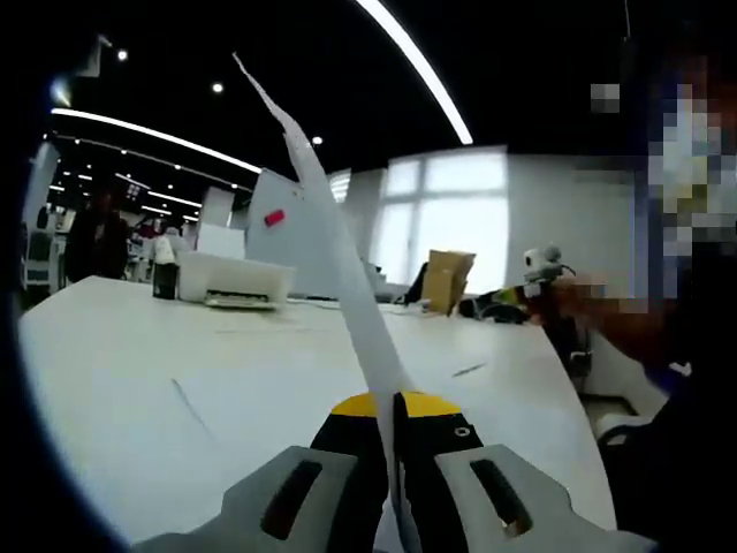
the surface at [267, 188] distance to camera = 102.8 centimeters
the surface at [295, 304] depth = 96.1 centimeters
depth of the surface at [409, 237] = 291.3 centimeters
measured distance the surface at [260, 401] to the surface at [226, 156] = 426.3 centimeters
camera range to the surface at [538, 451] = 14.8 centimeters
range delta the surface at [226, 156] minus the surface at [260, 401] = 272.7 centimeters
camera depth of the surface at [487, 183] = 246.1 centimeters
